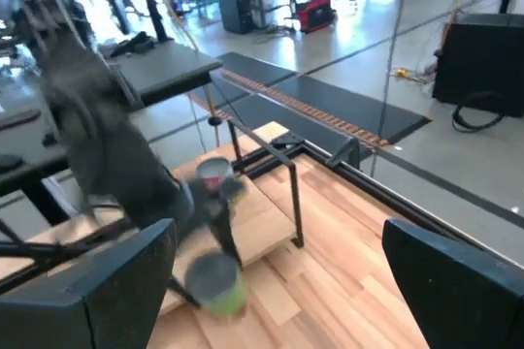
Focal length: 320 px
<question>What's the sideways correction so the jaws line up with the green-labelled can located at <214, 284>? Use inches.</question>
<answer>2.1 inches left, more or less.</answer>
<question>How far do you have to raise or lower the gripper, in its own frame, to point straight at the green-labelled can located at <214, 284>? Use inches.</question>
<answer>It's 7.0 inches down.</answer>
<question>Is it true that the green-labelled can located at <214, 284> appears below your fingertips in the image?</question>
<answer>Yes.</answer>
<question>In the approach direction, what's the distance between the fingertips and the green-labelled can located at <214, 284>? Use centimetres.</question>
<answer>18.7 centimetres.</answer>
